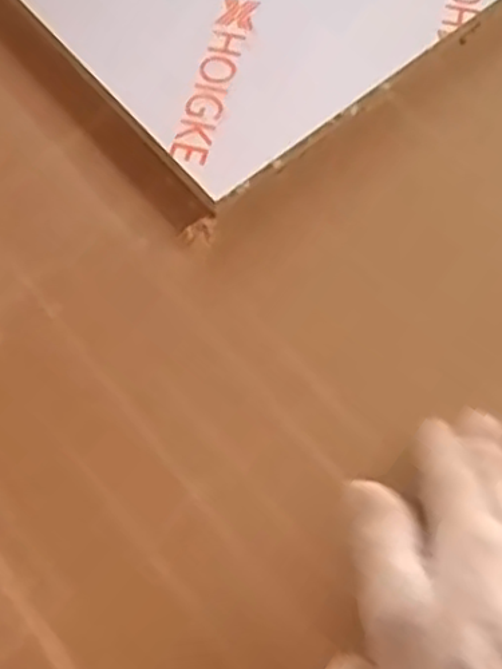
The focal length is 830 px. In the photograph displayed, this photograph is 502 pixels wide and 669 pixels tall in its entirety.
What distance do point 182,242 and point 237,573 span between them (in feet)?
0.631

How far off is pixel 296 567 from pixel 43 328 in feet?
0.638

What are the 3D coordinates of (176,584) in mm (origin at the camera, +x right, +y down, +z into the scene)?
(-39, 129, 448)

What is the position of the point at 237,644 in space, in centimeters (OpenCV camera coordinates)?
(-0.7, 15.4, 43.3)

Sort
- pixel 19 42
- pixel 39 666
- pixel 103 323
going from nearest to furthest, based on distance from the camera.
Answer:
pixel 39 666 → pixel 103 323 → pixel 19 42

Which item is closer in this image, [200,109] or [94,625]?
[94,625]

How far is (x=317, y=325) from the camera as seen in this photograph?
490 mm

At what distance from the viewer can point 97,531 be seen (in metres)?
0.457

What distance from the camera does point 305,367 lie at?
0.483 m

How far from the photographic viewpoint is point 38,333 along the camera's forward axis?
484mm

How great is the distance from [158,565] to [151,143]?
0.843 feet

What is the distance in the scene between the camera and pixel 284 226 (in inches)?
20.09

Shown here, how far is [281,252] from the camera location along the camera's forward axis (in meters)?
0.504

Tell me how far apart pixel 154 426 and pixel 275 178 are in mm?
171

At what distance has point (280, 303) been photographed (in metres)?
0.494

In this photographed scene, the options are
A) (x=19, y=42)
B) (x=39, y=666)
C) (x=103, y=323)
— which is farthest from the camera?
(x=19, y=42)

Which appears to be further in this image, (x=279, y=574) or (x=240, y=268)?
(x=240, y=268)

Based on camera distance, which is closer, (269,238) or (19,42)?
(269,238)

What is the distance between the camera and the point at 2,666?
0.427m

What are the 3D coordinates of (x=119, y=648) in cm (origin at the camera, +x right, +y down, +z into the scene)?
(-6.6, 15.8, 43.6)

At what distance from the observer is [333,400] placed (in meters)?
0.477

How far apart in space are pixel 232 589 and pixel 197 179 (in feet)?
0.772

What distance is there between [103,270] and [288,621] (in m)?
0.221
